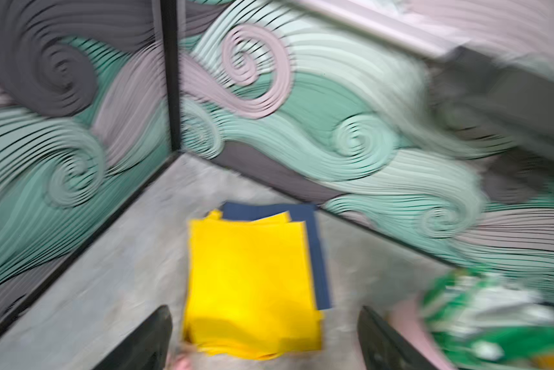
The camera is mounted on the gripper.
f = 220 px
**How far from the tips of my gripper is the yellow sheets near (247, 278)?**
11.4 in

